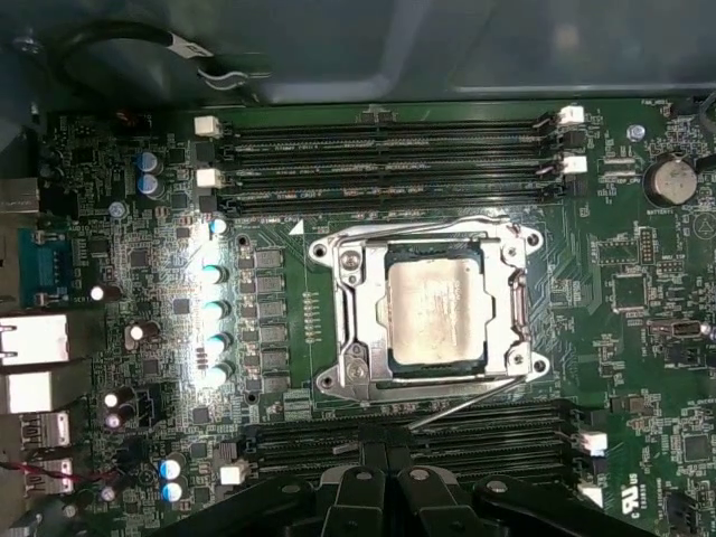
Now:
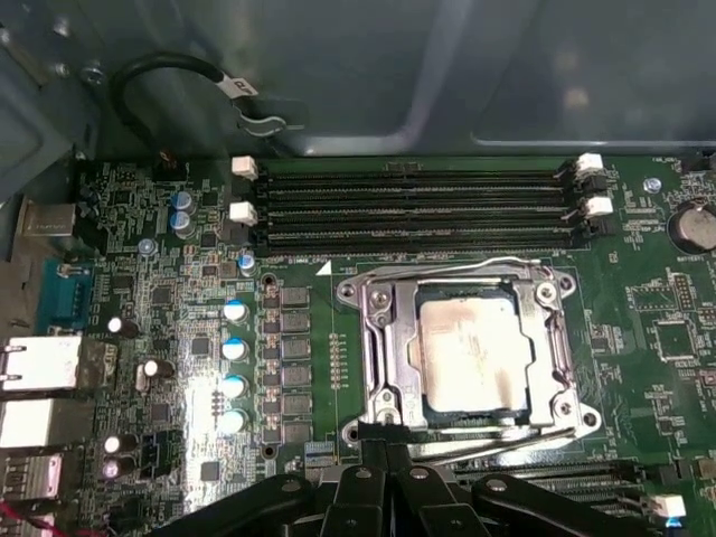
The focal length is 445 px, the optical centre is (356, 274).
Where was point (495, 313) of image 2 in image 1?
[460, 273]
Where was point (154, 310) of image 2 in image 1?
[134, 273]
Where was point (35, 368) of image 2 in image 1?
[28, 345]
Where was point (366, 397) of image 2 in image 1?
[337, 351]
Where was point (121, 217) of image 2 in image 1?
[87, 178]
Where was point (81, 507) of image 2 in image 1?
[92, 446]
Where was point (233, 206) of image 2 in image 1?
[199, 172]
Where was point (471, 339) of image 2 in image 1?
[436, 298]
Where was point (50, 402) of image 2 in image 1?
[48, 374]
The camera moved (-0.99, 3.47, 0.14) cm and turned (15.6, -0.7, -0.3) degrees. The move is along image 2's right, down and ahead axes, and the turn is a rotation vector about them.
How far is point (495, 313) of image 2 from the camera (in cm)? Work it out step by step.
Same point in image 1: (460, 273)
Lens distortion: small
Without the rotation = (460, 273) rotated by (-15.6, 0.7, 0.3) degrees = (470, 398)
Parallax in y = 398 - 313 = 85 px
Pixels from centre = 398 - 274 = 124 px
Depth = (focal length × move down - pixels from centre × move ahead) / parallax = (445 × 3.47 - 124 × 0.14) / 85 = (1544.15 - 17.36) / 85 = 1526.79 / 85 = 18.0 cm
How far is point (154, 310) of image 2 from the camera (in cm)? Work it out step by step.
Same point in image 1: (134, 273)
Lens distortion: small
Without the rotation = (134, 273) rotated by (-15.6, 0.7, 0.3) degrees = (132, 396)
Parallax in y = 396 - 310 = 86 px
Pixels from centre = 396 - 274 = 122 px
Depth = (focal length × move down - pixels from centre × move ahead) / parallax = (445 × 3.47 - 122 × 0.14) / 86 = (1544.15 - 17.08) / 86 = 1527.07 / 86 = 17.8 cm
